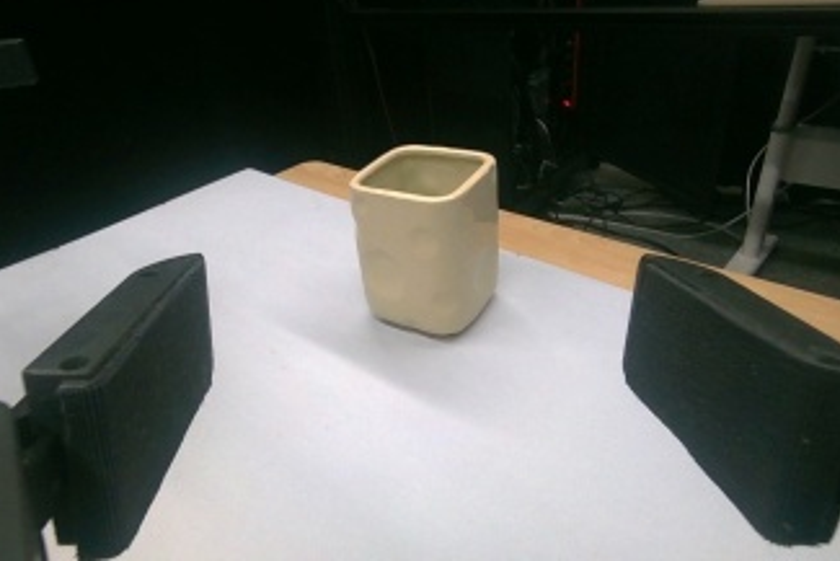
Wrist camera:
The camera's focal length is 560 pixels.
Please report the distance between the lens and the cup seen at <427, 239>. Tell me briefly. Roughly 34.3 cm from the viewpoint.
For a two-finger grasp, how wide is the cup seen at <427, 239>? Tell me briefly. Roughly 9.6 cm.
